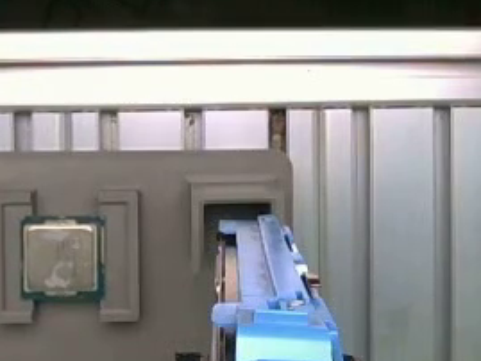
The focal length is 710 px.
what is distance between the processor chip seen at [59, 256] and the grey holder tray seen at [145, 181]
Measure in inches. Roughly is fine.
about 2 inches
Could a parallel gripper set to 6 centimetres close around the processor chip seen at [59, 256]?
yes
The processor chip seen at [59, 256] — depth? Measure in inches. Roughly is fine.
about 12 inches
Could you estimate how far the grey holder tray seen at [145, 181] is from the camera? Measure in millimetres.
about 322 millimetres
